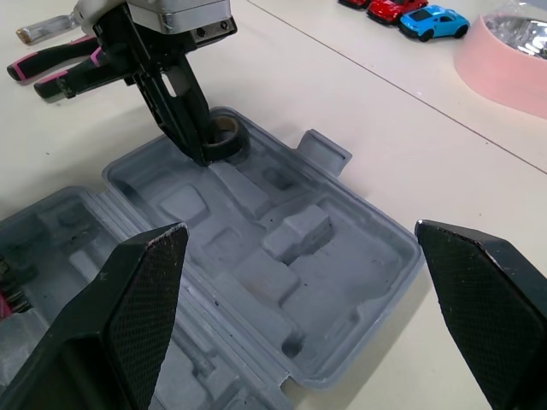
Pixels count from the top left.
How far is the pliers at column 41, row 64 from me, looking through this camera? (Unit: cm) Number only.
32.5
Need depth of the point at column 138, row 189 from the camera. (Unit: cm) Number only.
24.0
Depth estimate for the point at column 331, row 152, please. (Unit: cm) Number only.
24.6
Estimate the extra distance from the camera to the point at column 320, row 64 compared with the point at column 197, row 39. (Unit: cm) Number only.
16.1
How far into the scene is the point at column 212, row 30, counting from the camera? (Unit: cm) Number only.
20.9
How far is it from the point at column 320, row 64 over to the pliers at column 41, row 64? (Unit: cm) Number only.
28.4
